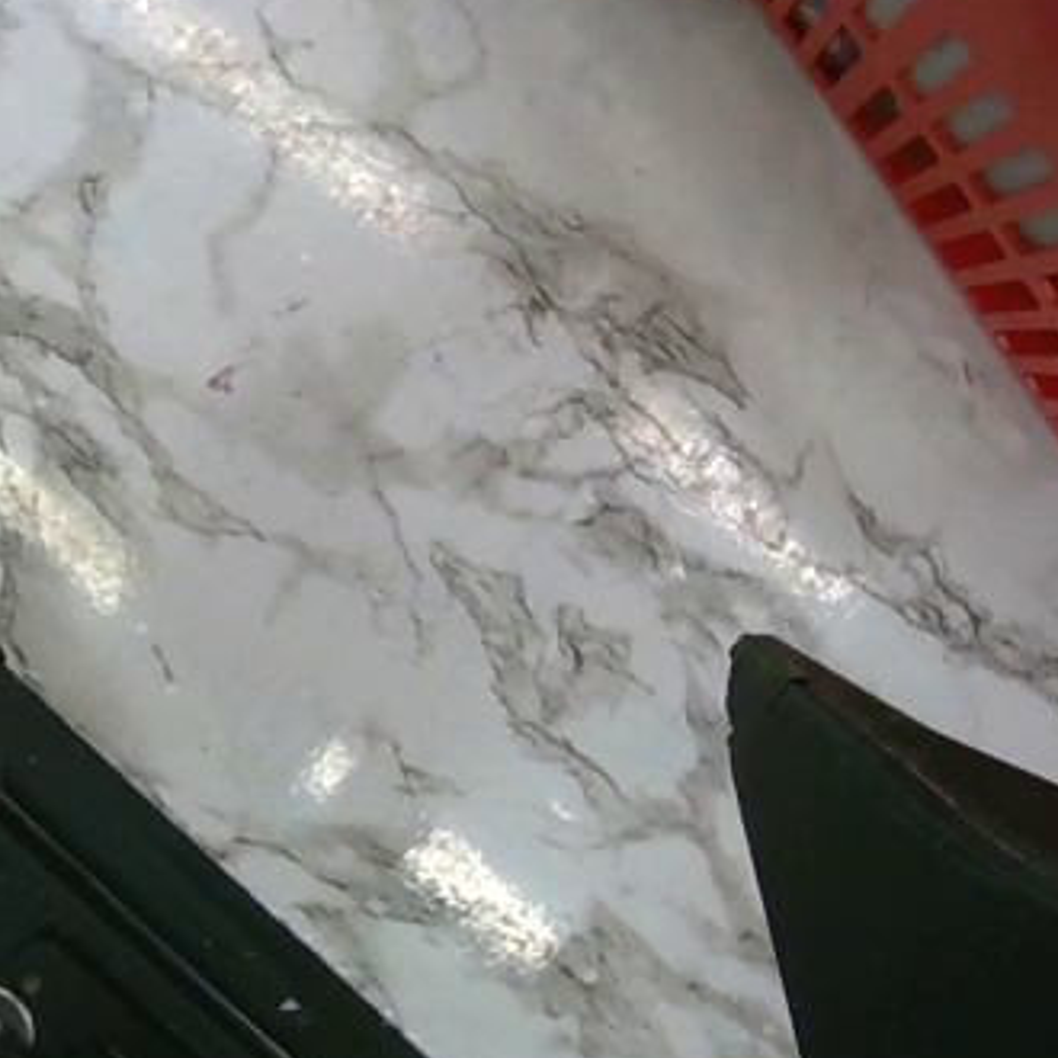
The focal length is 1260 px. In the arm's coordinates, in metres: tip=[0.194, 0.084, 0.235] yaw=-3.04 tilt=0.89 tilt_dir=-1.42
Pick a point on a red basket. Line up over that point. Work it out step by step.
Red basket: pixel (1046, 142)
Going straight down, the gripper lands at: (433, 573)
Offset right in the picture ~ 0.128 m
Offset up in the picture ~ 0.091 m
Picture right, in the arm's axes = (cos(yaw), sin(yaw)) = (cos(-3.04), sin(-3.04)) = (-0.995, -0.101)
Picture up, in the arm's axes = (-sin(yaw), cos(yaw)) = (0.101, -0.995)
Move = offset right * picture right + offset up * picture up = 0.128 * (-0.995, -0.101) + 0.091 * (0.101, -0.995) = (-0.118, -0.103) m
Goal = tip + move = (0.194, 0.084) + (-0.118, -0.103) = (0.076, -0.019) m
Length of the move = sqrt((-0.118)**2 + (-0.103)**2) = 0.157 m
Lined up before moving (within 0.02 m)? 0.157 >= 0.02, so no
